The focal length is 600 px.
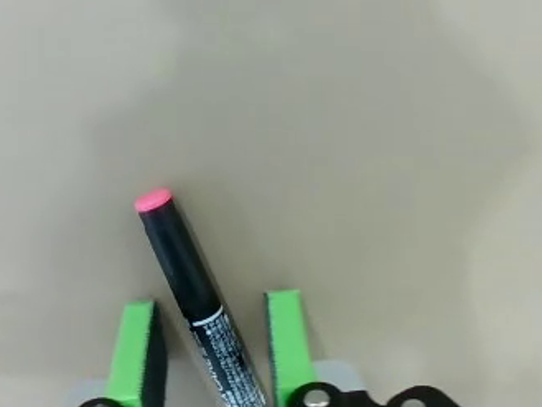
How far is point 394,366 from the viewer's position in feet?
0.555

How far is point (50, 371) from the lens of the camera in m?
0.162

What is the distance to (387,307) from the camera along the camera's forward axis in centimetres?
16.2

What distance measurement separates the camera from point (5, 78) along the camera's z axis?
0.134 metres

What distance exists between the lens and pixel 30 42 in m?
0.132

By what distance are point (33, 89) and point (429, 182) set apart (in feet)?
0.336

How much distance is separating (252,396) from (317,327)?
0.086 ft

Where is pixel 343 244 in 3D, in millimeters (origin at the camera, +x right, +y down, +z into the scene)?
(19, 11, 155)

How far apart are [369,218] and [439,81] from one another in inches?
1.53

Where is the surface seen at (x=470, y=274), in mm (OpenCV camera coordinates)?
(56, 20, 161)

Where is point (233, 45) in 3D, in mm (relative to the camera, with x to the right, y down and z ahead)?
(-9, -37, 137)

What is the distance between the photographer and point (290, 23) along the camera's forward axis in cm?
13.6

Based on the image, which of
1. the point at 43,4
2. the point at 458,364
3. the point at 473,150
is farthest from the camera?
the point at 458,364

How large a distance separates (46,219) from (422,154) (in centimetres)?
9.8

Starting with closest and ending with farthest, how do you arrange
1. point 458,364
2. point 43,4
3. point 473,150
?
point 43,4 < point 473,150 < point 458,364

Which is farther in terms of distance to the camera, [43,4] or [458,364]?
[458,364]

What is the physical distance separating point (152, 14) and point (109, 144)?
0.110ft

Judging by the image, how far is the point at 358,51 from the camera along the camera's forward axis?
13.9 centimetres

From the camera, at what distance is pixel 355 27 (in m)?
0.137

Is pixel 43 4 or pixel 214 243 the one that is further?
pixel 214 243

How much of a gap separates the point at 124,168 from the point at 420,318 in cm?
9.1

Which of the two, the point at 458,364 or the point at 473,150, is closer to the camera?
the point at 473,150

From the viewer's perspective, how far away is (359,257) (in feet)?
0.514
